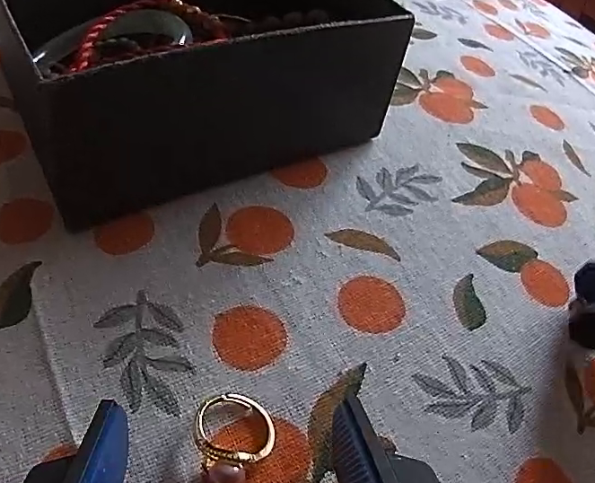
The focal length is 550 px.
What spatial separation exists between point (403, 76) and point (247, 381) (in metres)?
0.18

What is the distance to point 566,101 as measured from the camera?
11.12 inches

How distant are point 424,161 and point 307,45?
78 mm

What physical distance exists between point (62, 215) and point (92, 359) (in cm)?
4.9

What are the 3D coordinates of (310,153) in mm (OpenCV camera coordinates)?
(5, -32, 201)

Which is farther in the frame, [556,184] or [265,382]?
[556,184]

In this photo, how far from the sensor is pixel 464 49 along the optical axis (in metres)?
0.29

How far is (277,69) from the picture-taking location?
6.36 inches

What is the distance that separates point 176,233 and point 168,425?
6.3 cm

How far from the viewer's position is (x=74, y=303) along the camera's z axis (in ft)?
0.48

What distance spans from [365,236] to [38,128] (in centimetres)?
11.1

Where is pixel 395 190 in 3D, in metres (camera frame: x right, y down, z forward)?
(0.036, -0.019, 0.201)

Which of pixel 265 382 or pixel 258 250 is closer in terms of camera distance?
pixel 265 382

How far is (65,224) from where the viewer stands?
16.0 centimetres

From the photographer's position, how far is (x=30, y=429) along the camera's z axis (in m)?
0.12

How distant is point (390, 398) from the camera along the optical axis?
0.14m

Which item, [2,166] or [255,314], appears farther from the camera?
[2,166]

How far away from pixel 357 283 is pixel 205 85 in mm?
74

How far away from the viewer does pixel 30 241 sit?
0.518 feet

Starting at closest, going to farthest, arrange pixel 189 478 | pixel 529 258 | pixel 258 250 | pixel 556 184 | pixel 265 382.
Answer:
pixel 189 478, pixel 265 382, pixel 258 250, pixel 529 258, pixel 556 184

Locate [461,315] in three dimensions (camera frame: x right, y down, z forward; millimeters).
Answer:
(52, 23, 168)

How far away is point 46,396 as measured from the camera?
0.13 m

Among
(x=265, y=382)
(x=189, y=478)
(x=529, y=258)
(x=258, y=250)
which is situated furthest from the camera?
(x=529, y=258)
